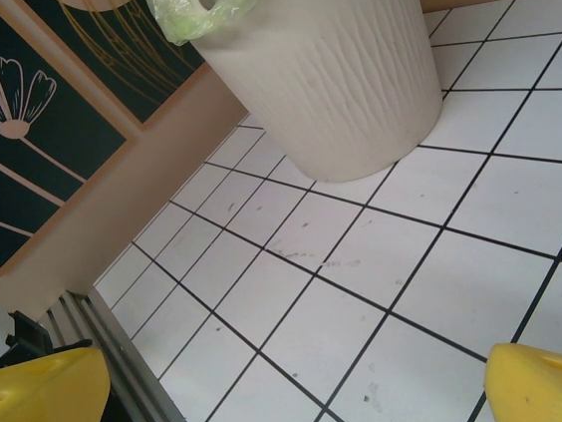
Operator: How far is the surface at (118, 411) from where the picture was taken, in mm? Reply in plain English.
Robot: It's roughly 444 mm from the lens.
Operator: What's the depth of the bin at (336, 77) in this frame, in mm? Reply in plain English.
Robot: About 387 mm from the camera.
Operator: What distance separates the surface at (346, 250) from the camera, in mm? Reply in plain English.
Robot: 426 mm.
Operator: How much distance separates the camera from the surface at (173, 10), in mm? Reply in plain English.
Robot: Its depth is about 350 mm.
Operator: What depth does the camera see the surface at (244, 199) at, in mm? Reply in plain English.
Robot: Its depth is about 602 mm.
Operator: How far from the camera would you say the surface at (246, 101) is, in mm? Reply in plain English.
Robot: The depth is 458 mm.
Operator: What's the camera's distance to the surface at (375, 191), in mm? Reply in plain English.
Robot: About 462 mm.
